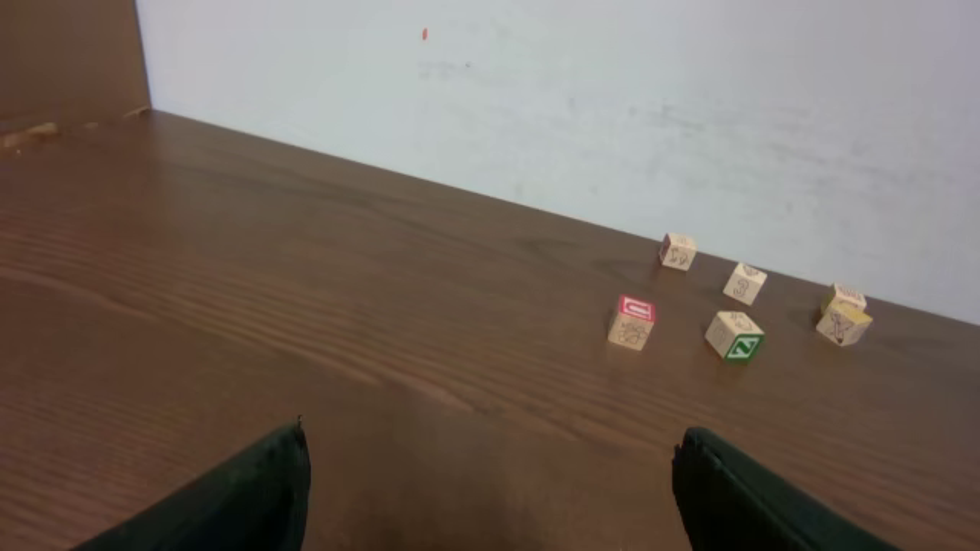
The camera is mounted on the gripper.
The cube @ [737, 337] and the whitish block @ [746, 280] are 13 cm apart.
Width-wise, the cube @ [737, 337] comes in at 5 cm.
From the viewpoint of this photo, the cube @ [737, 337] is 41 cm away.
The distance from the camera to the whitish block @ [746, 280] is 52 cm.
